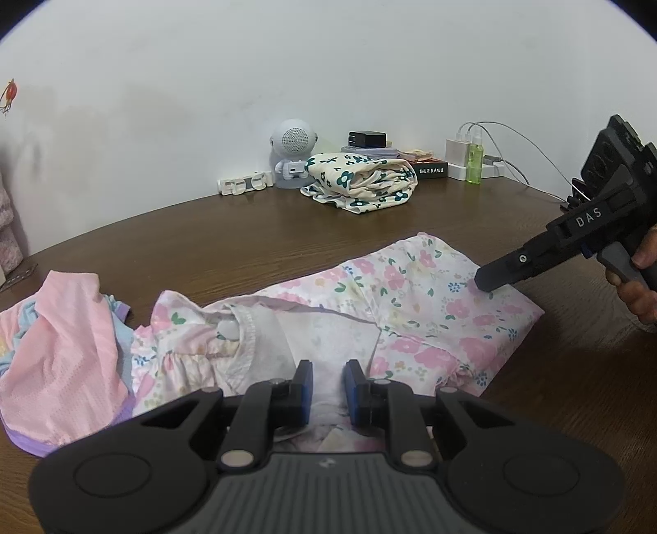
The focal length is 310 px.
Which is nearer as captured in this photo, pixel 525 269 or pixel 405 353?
pixel 405 353

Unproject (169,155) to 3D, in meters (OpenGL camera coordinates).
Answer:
(-0.307, 0.269, -0.489)

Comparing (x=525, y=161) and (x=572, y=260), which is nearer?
(x=572, y=260)

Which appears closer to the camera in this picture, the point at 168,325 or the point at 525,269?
the point at 168,325

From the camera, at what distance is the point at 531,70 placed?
23.98 inches

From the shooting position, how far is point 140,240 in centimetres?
39.3

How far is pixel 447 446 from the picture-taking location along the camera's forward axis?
7.4 cm

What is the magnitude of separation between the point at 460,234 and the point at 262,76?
468 millimetres

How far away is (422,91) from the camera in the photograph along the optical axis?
23.00 inches

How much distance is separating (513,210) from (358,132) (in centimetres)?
34.6

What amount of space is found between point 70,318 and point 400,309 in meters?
0.273

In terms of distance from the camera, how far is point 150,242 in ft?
1.259

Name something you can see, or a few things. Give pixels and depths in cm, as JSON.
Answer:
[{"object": "brown desk", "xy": [246, 242], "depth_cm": 35.0}, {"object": "green spray bottle", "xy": [476, 158], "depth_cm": 56.0}]

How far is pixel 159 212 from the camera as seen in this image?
19.59 inches

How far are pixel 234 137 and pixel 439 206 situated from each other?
401 mm

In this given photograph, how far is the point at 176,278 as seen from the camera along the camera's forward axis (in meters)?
0.292

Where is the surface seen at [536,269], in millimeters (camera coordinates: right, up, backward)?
(144, 18, -179)

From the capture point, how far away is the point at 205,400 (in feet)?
0.279
